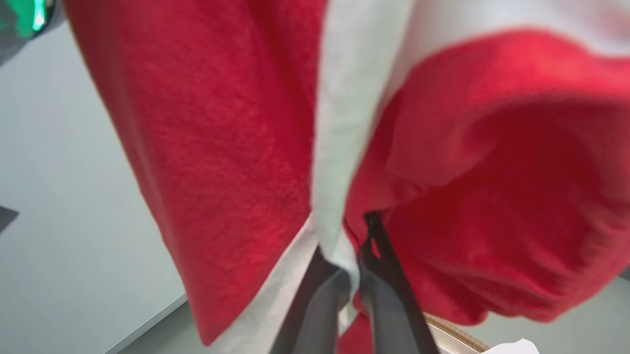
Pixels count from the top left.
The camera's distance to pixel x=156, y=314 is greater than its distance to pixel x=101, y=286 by 8.0 centimeters.
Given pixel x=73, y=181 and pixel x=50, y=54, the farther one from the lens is pixel x=73, y=181.
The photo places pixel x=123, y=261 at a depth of 47.8 centimeters.
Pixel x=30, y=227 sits 38.4 centimeters from the camera.
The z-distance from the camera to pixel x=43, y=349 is 43.8 centimeters.
